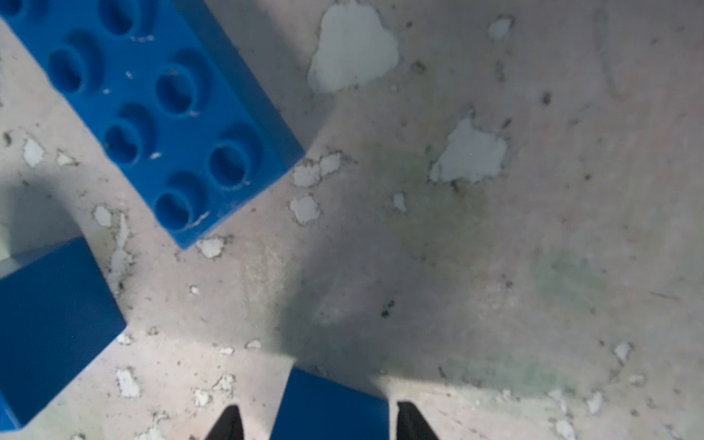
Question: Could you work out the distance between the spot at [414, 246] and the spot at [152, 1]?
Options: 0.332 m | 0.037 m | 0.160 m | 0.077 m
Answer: 0.077 m

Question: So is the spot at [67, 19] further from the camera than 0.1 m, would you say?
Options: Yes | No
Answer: No

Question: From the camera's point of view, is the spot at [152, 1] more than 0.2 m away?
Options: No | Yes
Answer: No

